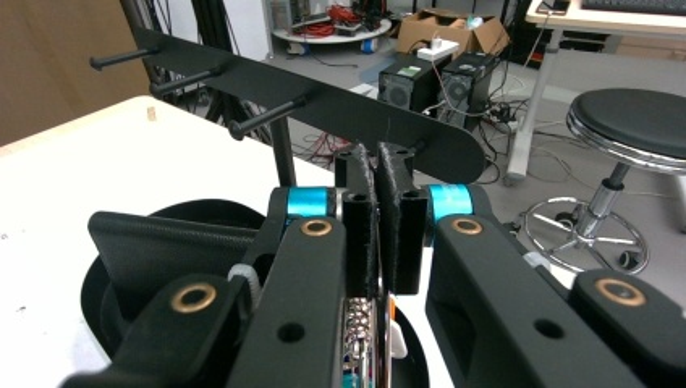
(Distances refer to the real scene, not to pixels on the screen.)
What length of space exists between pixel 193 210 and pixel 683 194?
5.593 ft

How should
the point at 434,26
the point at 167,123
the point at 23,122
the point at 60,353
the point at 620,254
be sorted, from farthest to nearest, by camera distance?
the point at 434,26 > the point at 23,122 > the point at 620,254 > the point at 167,123 > the point at 60,353

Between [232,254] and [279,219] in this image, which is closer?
[279,219]

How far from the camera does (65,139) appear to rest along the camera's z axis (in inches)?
20.47

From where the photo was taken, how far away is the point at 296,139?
1.817 metres

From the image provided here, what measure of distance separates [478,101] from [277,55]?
172.4 centimetres

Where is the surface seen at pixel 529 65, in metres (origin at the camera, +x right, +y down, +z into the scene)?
(1.246, -0.853, 2.327)

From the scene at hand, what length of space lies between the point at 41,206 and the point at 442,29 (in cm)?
227.9

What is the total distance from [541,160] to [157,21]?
1.597 meters

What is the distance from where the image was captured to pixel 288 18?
8.874 ft

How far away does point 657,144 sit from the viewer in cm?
67.9

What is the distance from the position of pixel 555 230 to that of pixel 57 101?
2.080 meters

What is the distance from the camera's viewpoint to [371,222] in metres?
0.088

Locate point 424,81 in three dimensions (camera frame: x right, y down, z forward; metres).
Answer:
(0.344, -0.469, 1.473)

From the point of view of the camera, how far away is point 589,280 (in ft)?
0.199

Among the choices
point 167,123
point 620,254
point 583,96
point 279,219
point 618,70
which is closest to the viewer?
point 279,219

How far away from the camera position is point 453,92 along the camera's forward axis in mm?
1537

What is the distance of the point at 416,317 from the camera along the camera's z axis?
0.275 metres

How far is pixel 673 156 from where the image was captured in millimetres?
670

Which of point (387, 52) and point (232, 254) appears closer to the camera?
point (232, 254)

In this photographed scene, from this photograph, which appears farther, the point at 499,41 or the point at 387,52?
the point at 387,52

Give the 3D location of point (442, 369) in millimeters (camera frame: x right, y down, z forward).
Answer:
(71, 124, 247)

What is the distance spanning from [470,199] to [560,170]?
169.7 cm
